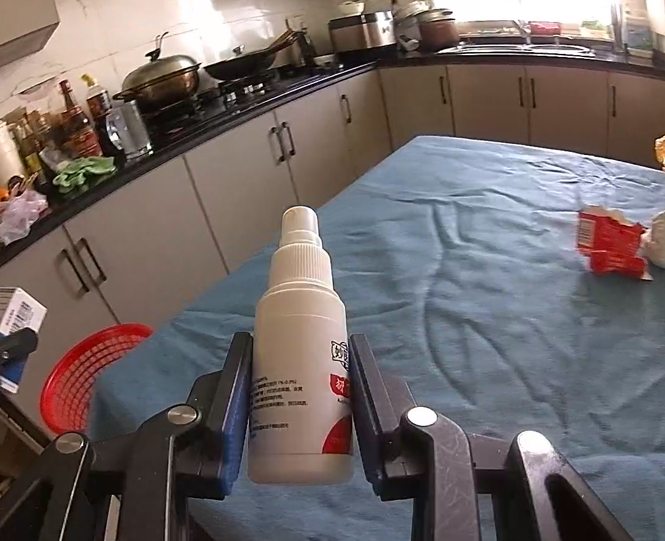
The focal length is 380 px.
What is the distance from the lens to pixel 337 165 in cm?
154.0

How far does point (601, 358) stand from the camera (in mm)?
244

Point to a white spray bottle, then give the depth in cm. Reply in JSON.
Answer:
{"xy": [300, 356], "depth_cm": 9.7}

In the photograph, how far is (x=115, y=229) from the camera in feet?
2.76

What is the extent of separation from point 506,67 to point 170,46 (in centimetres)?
145.4

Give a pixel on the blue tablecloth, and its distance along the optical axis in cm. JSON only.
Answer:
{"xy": [517, 314], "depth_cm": 30.8}

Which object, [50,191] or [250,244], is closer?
[50,191]

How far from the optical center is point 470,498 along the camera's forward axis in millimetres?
55

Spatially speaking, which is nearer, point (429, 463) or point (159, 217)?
point (429, 463)

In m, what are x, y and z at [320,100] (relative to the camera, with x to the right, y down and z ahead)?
(-0.036, -0.667, 1.375)

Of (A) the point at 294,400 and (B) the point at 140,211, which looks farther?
(B) the point at 140,211

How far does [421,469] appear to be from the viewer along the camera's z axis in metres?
0.07

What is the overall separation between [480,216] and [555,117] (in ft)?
4.16

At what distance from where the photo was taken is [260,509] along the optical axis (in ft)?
0.67

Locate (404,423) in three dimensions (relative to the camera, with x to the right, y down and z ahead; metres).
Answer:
(0.016, 0.033, 0.076)

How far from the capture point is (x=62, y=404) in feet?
1.36

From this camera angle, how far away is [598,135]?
1203 mm

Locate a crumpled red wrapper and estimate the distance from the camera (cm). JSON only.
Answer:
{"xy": [609, 246], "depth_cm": 32.1}

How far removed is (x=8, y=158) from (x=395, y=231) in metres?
1.05

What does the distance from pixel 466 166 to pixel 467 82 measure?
1.15 metres
